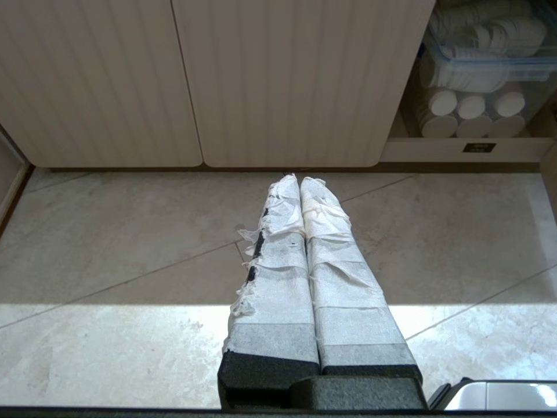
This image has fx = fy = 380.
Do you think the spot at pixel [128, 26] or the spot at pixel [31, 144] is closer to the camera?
spot at pixel [128, 26]
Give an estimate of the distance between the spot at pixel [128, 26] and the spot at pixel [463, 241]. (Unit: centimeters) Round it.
83
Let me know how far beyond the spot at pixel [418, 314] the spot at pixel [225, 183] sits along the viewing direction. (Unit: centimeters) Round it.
20
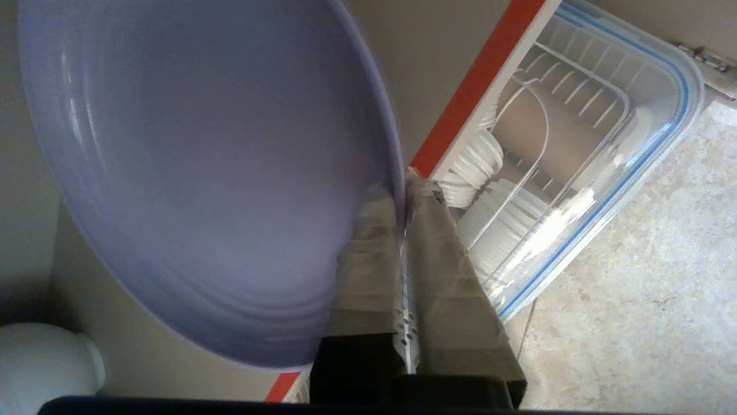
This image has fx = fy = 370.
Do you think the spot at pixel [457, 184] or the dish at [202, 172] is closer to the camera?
dish at [202, 172]
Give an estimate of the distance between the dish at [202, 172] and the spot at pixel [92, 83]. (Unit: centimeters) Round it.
6
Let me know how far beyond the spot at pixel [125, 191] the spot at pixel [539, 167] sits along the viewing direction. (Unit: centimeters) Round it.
15
